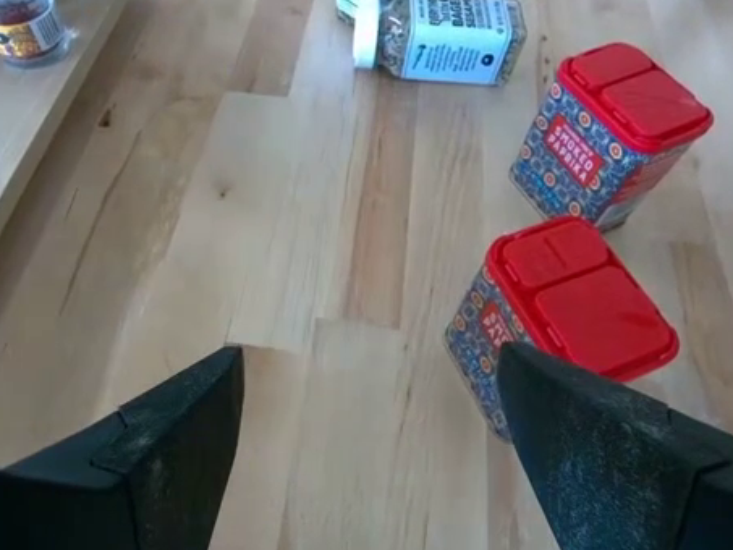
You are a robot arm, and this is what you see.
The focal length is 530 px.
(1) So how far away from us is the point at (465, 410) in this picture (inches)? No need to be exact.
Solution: 10
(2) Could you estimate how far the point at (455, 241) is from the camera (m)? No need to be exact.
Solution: 0.31
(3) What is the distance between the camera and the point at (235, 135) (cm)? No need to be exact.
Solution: 33
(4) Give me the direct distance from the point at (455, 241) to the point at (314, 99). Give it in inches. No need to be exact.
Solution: 6
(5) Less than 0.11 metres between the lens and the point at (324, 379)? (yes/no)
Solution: No.
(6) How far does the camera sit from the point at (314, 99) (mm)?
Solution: 355
